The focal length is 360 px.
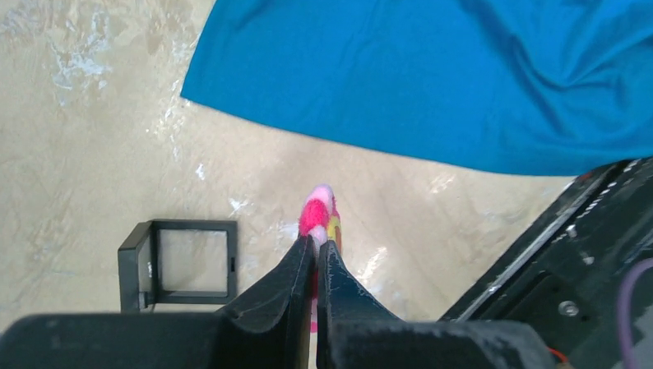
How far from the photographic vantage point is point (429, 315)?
1.028 feet

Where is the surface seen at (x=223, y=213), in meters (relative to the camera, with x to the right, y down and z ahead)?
(-0.085, 0.024, 0.293)

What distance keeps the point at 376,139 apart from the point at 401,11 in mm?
100

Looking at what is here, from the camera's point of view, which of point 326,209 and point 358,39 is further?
point 358,39

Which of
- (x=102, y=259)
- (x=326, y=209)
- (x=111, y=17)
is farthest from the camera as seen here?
(x=102, y=259)

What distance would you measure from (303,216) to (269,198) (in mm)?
141

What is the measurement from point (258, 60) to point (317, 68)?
1.80 inches

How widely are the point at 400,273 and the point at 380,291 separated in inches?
0.94

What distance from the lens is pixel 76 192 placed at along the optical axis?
287 mm

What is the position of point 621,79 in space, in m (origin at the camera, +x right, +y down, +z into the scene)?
(0.243, -0.087, 0.283)

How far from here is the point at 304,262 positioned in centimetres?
11.1

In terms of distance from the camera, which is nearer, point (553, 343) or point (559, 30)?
point (559, 30)

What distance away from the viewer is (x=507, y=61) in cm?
28.0

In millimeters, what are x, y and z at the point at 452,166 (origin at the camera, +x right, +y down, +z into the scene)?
(106, -15, 295)

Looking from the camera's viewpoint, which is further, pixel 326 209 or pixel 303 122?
pixel 303 122

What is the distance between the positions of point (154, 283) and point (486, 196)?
287mm

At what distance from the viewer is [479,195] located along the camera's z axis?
0.981 ft

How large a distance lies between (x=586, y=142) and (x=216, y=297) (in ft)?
1.097

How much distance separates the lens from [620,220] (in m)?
0.301

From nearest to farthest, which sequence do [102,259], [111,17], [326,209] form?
1. [326,209]
2. [111,17]
3. [102,259]

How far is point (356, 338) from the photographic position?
0.032 meters

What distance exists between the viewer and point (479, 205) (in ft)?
0.985

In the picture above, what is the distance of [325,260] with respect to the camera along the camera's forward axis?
113 mm
